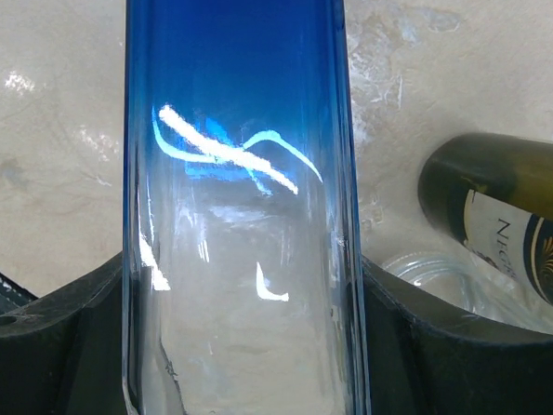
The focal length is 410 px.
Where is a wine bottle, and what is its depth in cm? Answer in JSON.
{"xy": [528, 199], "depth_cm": 17.5}
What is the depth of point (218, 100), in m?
0.103
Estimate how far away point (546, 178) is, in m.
0.172
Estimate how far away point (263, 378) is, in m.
0.098
